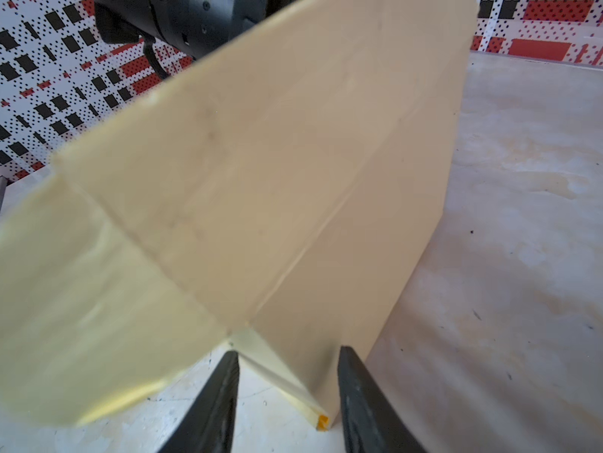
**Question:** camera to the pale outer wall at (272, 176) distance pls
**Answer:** Its depth is about 6.0 cm.

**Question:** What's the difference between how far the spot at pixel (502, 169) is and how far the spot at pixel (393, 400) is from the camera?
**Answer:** Looks like 9.1 cm.

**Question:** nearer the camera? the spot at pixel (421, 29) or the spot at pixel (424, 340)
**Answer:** Looks like the spot at pixel (421, 29).

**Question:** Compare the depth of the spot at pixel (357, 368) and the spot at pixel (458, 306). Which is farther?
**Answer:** My answer is the spot at pixel (458, 306).

